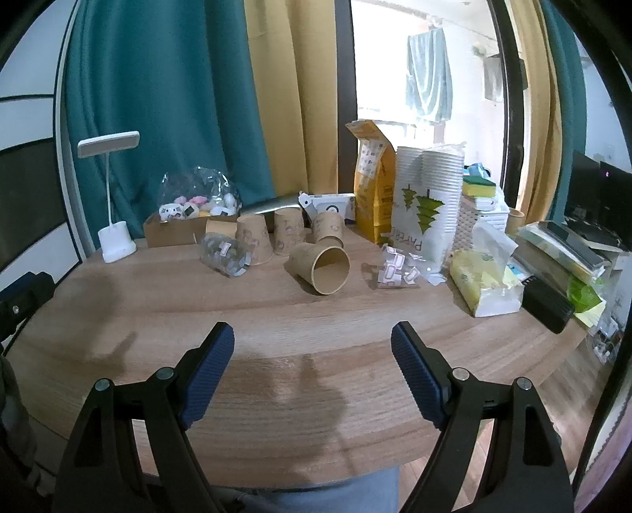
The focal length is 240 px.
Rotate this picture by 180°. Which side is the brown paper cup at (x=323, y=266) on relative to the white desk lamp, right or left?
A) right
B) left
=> B
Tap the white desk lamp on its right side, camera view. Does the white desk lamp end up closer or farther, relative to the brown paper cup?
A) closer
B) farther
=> B
